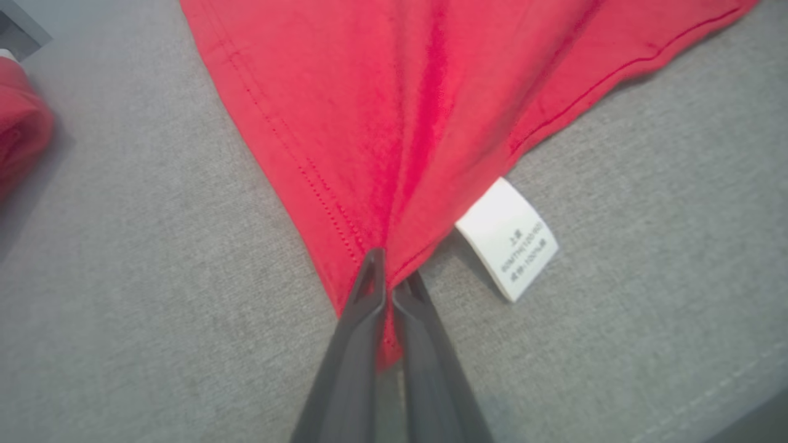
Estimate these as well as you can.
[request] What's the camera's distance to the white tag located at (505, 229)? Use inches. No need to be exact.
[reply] It's 4 inches away.
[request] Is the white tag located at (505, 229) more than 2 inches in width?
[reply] No
